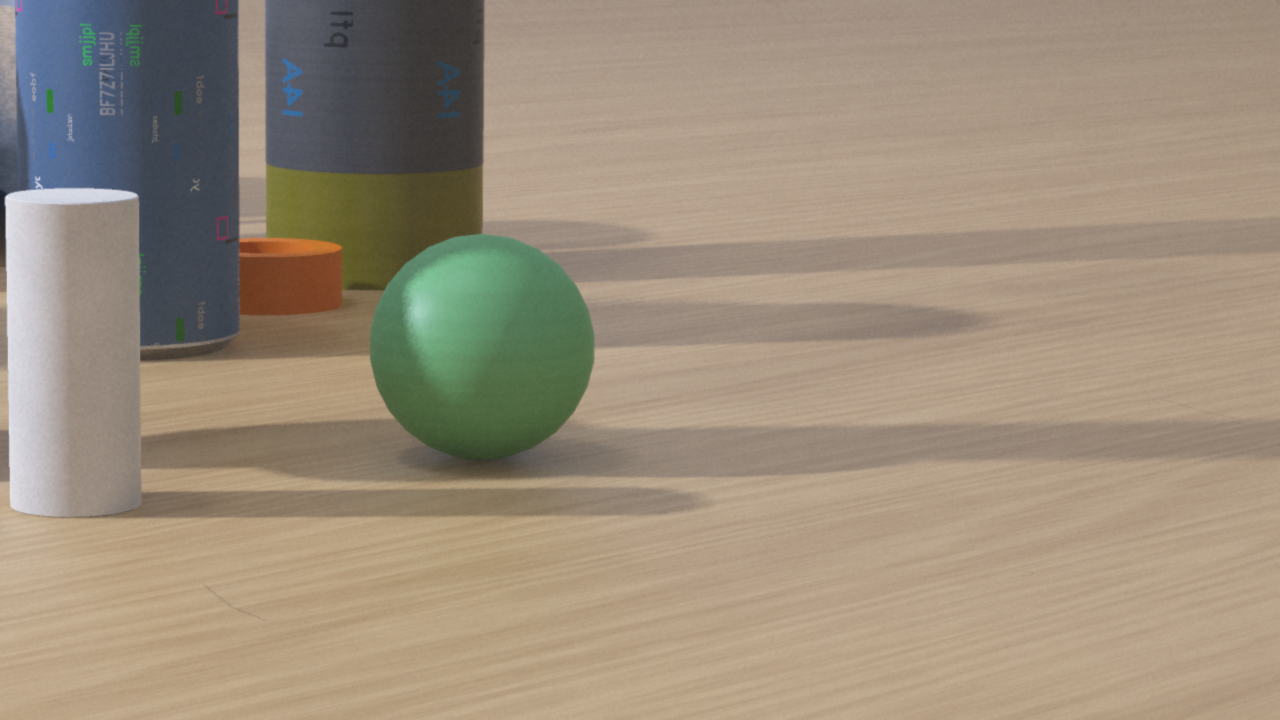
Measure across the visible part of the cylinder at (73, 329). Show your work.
Real size ≈ 7.6 cm
Endpoints: (72, 188), (75, 517)
Size in pixels = √((75 - 72)² + (517 - 188)²) = 329 px
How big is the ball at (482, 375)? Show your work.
Real size ≈ 5.6 cm
Endpoints: (482, 234), (482, 459)
Size in pixels = 459 - 234 = 225 px
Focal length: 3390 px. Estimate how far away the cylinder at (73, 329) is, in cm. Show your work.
Depth = focal length × real size / size in pixels = 3390 × 7.6 / 329 = 78.3 cm
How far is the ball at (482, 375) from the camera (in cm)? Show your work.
Depth = focal length × real size / size in pixels = 3390 × 5.6 / 225 = 84.4 cm
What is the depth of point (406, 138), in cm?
115.0
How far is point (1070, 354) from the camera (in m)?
1.039
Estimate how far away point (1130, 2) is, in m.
3.086
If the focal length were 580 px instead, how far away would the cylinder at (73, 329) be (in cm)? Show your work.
Depth = focal length × real size / size in pixels = 580 × 7.6 / 329 = 13.4 cm
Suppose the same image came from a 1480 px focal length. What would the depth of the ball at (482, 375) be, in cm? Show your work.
Depth = focal length × real size / size in pixels = 1480 × 5.6 / 225 = 36.8 cm
